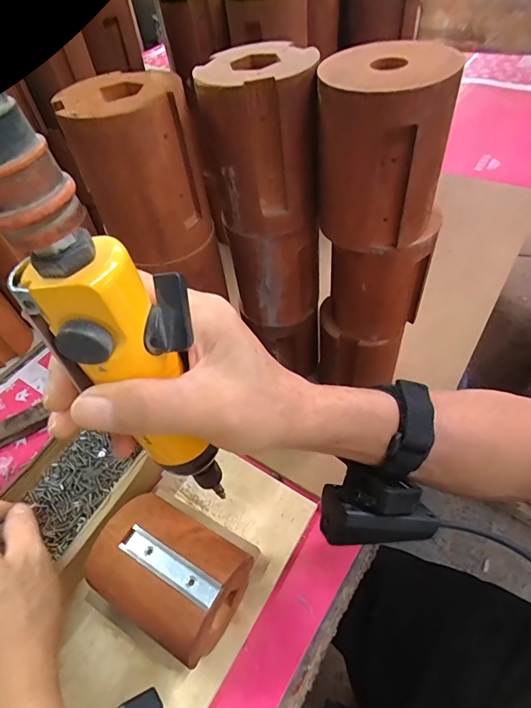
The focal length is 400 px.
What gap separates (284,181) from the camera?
272mm

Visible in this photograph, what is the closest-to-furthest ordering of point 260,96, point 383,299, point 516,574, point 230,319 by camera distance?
1. point 230,319
2. point 260,96
3. point 383,299
4. point 516,574

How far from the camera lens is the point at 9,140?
10.2cm

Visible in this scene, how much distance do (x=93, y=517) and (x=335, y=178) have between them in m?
0.333

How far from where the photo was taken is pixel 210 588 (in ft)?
0.890

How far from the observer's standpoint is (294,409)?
0.203 metres

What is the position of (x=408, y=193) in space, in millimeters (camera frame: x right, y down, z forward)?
(88, -98, 246)

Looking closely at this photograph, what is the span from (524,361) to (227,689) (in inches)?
55.61

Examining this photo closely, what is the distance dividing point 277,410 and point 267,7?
1.263 ft

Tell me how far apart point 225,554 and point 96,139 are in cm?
28.1

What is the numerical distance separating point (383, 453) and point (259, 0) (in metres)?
0.407

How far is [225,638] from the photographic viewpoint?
12.43 inches

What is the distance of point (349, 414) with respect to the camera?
0.225 meters

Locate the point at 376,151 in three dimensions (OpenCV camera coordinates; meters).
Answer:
(0.062, -0.113, 0.225)

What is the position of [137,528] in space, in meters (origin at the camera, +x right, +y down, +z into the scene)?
(-0.094, 0.129, 0.297)

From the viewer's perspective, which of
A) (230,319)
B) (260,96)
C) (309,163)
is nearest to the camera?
(230,319)

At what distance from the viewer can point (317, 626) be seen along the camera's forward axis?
0.321 meters

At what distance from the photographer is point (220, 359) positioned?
178 mm

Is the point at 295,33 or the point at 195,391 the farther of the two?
the point at 295,33

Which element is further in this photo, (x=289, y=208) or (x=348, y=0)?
(x=348, y=0)

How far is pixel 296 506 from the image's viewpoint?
0.374 m

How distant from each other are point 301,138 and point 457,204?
520 millimetres

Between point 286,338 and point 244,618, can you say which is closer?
point 244,618
